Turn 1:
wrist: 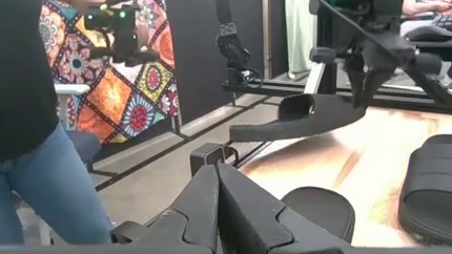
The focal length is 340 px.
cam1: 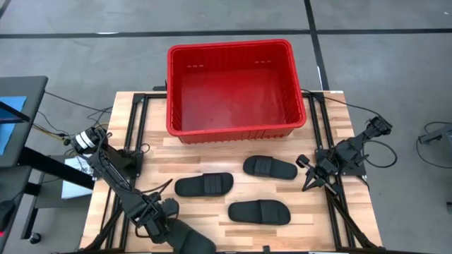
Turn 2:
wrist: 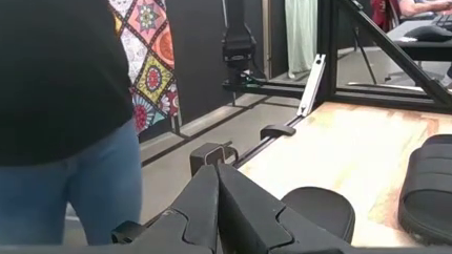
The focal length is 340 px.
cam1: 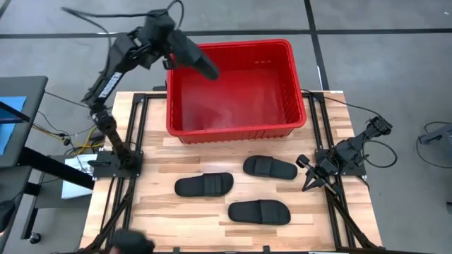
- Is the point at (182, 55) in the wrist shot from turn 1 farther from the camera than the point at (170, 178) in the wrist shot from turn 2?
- Yes
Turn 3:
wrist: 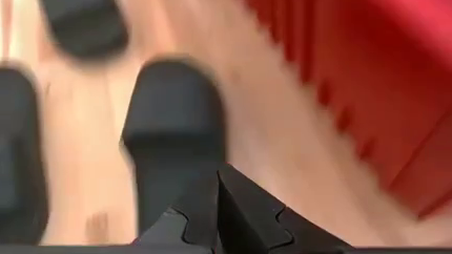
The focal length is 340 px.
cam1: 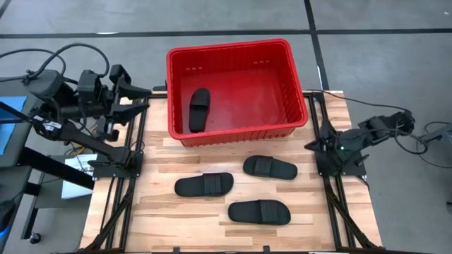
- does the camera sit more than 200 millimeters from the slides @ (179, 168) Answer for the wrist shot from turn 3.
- Yes
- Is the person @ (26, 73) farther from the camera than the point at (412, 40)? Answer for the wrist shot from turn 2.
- No
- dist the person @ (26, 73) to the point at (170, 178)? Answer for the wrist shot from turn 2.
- Roughly 1876 millimeters
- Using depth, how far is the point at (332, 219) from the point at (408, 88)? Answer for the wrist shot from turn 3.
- Roughly 139 millimeters
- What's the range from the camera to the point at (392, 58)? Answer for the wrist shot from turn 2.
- Roughly 710 millimeters
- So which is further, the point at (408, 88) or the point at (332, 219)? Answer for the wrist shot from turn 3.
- The point at (332, 219)
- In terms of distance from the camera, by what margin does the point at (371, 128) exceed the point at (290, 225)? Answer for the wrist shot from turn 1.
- Roughly 580 millimeters
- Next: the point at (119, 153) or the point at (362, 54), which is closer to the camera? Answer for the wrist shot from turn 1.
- The point at (362, 54)
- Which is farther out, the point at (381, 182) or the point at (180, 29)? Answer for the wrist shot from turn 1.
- The point at (180, 29)
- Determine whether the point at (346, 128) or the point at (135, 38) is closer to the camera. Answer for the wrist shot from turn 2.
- The point at (346, 128)
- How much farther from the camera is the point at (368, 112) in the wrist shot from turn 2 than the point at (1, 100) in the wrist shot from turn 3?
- 352 millimeters
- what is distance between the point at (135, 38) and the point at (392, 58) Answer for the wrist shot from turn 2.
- Roughly 2117 millimeters
